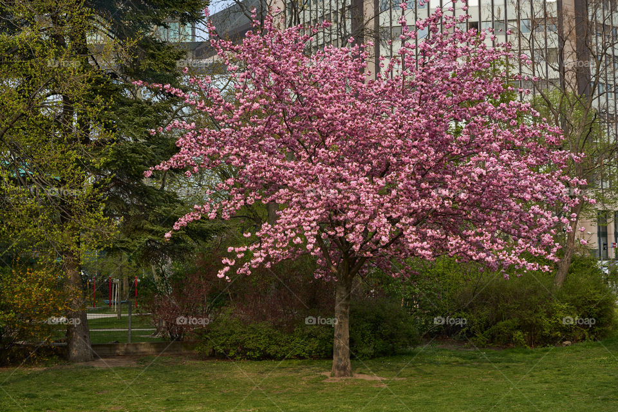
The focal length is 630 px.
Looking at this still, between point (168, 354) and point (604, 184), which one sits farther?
point (604, 184)

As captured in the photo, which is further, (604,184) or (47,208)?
(604,184)

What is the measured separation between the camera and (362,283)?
64.5ft

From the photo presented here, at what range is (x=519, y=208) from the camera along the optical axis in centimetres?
1247

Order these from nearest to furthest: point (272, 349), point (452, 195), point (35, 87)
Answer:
point (452, 195)
point (35, 87)
point (272, 349)

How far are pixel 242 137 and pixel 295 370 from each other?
6.10 m

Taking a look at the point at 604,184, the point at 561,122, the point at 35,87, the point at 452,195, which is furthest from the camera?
the point at 604,184

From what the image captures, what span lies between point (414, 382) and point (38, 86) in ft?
34.7

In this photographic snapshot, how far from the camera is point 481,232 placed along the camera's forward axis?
41.0 feet

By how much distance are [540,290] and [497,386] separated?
7308mm

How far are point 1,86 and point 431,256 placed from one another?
388 inches

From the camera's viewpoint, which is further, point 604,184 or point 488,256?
point 604,184

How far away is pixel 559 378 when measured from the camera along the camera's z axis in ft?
45.2

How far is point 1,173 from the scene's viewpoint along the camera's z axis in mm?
13344

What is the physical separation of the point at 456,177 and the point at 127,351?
1191 cm

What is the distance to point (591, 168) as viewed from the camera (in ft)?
66.8

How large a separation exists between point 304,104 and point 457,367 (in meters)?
7.68

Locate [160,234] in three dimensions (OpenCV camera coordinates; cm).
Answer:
(-412, 78, 1762)

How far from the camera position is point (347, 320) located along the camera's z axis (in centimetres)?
1448

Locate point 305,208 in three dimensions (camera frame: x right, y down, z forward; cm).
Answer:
(-7, 5, 1273)

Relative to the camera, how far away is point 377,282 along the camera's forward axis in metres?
20.1

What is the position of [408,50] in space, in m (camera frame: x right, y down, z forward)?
(2.00, -3.12, 12.76)

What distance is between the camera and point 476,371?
1521cm
